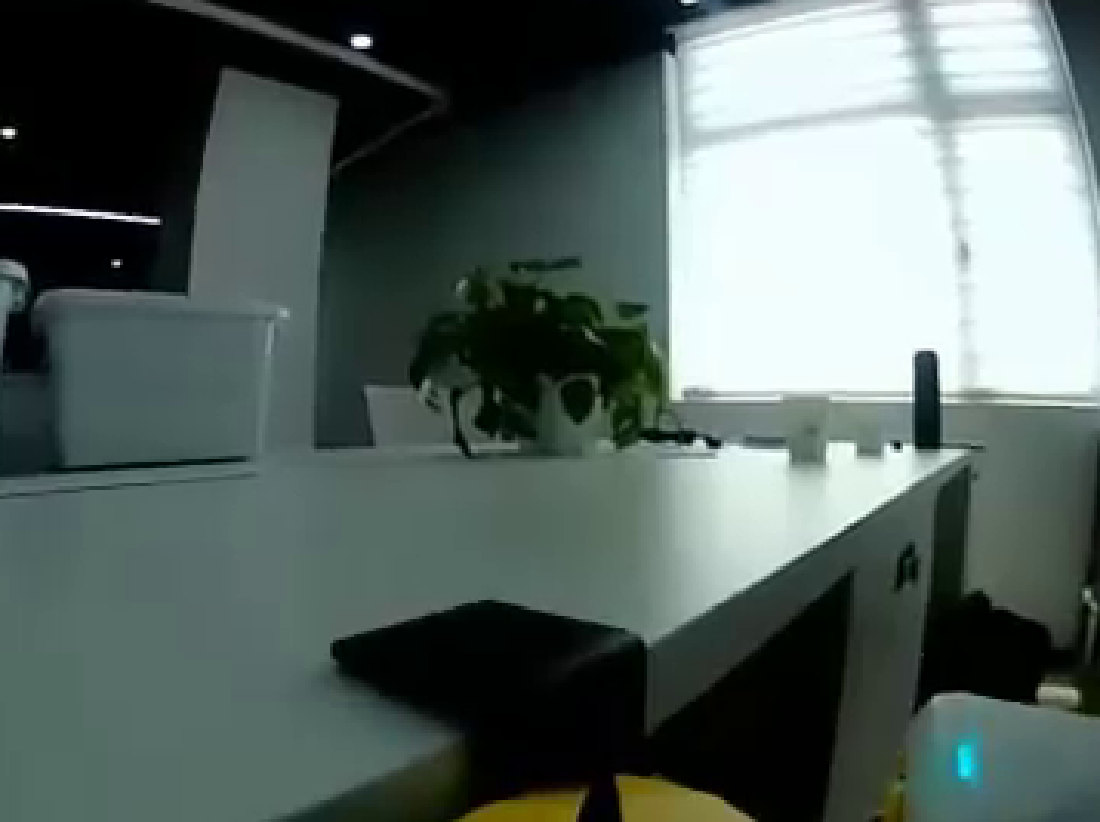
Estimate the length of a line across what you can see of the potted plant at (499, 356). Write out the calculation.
Real span ≈ 38.8 cm
Endpoints: (413, 359), (657, 352)
Apparent span = √((657 − 413)² + (359 − 352)²) = 244 px
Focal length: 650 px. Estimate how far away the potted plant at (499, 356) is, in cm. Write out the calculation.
Distance from the camera = focal length × real span / apparent span = 650 × 38.8 / 244 = 103.4 cm
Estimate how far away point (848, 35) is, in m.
2.132
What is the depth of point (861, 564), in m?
0.342
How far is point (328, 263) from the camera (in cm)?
408.6
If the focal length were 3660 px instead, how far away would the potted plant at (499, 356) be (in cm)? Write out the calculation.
Distance from the camera = focal length × real span / apparent span = 3660 × 38.8 / 244 = 582.0 cm
